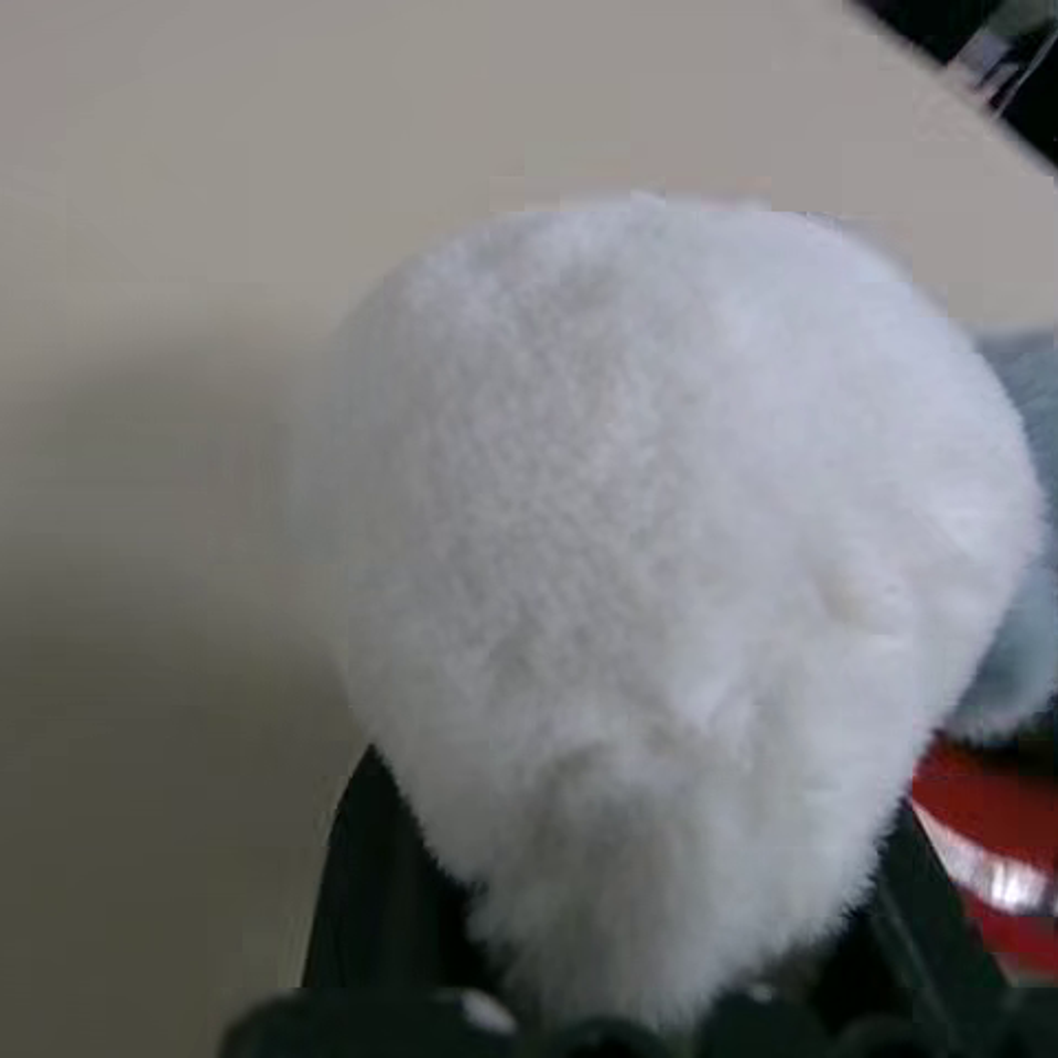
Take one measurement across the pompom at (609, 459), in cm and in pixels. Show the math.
Real span ≈ 5.6 cm
Edges: (403, 267), (923, 753)
Apparent span = √((923 - 403)² + (753 - 267)²) = 712 px
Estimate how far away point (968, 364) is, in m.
0.072
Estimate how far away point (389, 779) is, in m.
0.069
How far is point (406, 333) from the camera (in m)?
0.068
